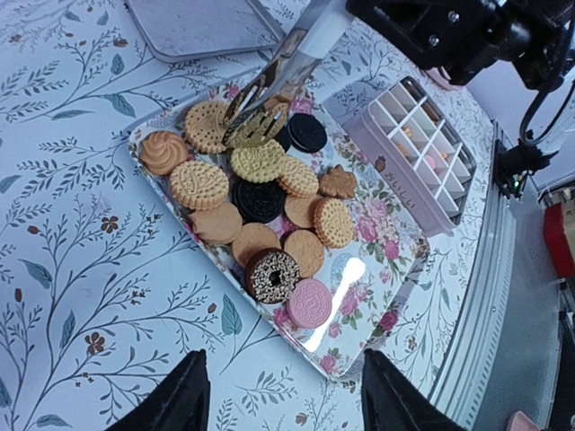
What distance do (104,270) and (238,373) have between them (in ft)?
0.424

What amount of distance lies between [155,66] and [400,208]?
1.037 feet

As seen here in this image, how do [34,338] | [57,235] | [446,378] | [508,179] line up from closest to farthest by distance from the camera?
1. [34,338]
2. [57,235]
3. [446,378]
4. [508,179]

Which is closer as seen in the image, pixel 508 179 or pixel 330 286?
pixel 330 286

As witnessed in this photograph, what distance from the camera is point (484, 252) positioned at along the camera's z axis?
1.457 ft

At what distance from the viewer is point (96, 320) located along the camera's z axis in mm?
182

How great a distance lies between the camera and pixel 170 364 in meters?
0.196

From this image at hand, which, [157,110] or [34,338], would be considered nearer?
[34,338]

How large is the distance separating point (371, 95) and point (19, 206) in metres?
0.454

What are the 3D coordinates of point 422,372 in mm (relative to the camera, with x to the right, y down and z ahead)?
(161, 188, 299)

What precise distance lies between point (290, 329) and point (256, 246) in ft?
0.250

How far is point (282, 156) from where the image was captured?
0.854 ft

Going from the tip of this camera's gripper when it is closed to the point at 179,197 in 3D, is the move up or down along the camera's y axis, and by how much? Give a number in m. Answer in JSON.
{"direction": "up", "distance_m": 0.062}

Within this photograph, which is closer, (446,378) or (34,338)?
(34,338)

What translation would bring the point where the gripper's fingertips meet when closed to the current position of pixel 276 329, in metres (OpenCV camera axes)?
(-0.007, 0.040, 0.133)

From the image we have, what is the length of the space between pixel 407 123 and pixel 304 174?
18.7 cm

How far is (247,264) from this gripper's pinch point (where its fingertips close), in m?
0.143

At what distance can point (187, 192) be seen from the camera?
0.224m

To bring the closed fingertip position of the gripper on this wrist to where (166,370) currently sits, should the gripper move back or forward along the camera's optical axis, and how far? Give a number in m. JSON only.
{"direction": "forward", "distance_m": 0.099}

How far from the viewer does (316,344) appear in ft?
0.828

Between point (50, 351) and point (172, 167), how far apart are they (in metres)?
0.173

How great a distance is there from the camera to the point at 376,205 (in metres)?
0.343

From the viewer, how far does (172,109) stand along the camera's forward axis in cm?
24.7

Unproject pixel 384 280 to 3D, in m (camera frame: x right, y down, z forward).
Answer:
(0.108, 0.075, 0.312)

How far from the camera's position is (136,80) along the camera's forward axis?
0.847 ft

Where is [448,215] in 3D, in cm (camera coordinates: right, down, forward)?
(21.0, 0.6, 35.5)

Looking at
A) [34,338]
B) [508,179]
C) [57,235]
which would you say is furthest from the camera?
[508,179]
